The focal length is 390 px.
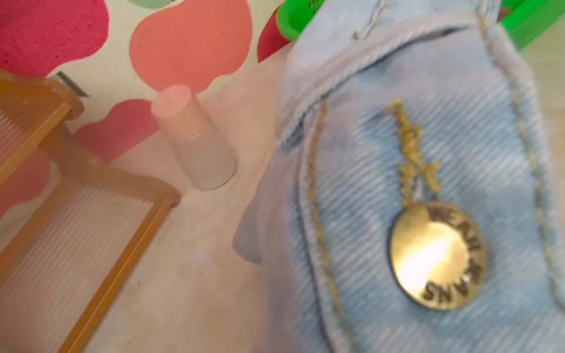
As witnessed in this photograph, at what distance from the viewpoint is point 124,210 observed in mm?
509

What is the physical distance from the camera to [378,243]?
6.6 centimetres

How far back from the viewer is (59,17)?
0.497 metres

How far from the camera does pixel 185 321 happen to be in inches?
15.39

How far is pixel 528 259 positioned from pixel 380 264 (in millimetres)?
24

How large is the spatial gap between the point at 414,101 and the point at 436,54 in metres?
0.012

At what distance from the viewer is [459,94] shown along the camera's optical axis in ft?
0.233

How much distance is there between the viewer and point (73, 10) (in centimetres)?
50.0

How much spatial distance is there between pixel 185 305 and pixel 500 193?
15.00 inches

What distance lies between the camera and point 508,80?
0.070 meters

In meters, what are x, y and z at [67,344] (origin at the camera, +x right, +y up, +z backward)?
(-0.202, -0.150, -0.391)

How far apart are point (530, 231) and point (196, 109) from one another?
15.52 inches

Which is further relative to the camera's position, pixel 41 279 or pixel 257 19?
pixel 257 19

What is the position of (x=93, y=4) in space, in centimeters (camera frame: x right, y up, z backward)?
(-23.2, 20.1, -50.8)

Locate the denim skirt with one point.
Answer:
(425, 345)

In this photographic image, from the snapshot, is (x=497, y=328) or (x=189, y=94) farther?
(x=189, y=94)

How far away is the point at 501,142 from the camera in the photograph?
67mm

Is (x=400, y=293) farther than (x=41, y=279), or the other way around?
(x=41, y=279)
